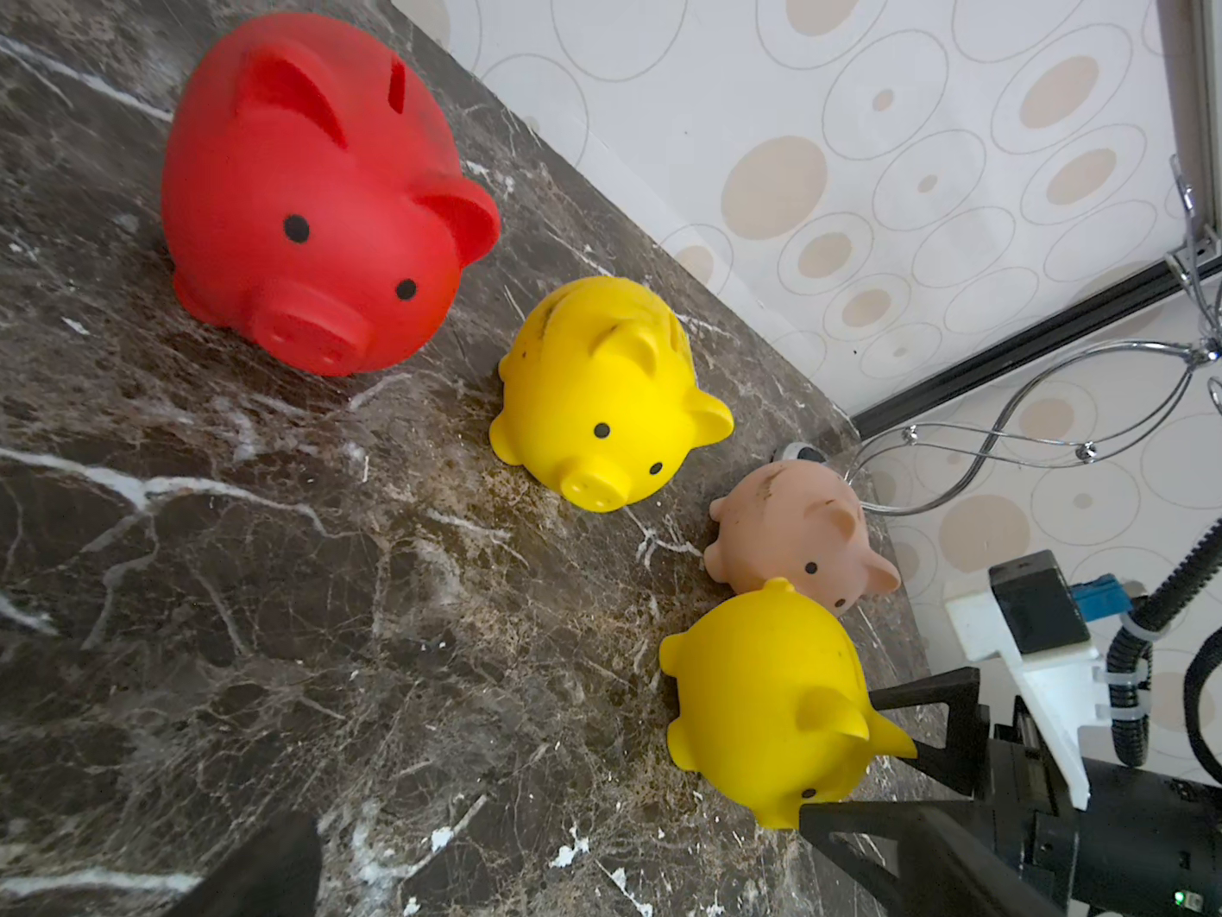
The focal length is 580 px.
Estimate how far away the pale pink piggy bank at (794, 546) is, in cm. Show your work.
True span ≈ 9.9 cm
Edge pixels: (728, 583), (861, 509)
Span in pixels = √((861 - 728)² + (583 - 509)²) = 152 px
Distance = focal length × true span / span in pixels = 580 × 9.9 / 152 = 37.8 cm
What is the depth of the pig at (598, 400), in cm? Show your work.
True span ≈ 10.3 cm
Edge pixels: (531, 314), (663, 485)
Span in pixels = √((663 - 531)² + (485 - 314)²) = 216 px
Distance = focal length × true span / span in pixels = 580 × 10.3 / 216 = 27.7 cm
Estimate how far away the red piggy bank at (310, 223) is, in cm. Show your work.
True span ≈ 10.6 cm
Edge pixels: (253, 340), (395, 54)
Span in pixels = √((395 - 253)² + (340 - 54)²) = 319 px
Distance = focal length × true span / span in pixels = 580 × 10.6 / 319 = 19.3 cm
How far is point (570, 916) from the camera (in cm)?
25.3
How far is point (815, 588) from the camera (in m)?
0.378
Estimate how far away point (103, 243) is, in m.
0.212
